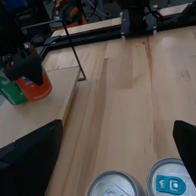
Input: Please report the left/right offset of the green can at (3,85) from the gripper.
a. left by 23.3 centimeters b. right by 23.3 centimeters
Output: a. left by 23.3 centimeters
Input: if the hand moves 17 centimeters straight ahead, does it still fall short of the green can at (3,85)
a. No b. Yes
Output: b. Yes
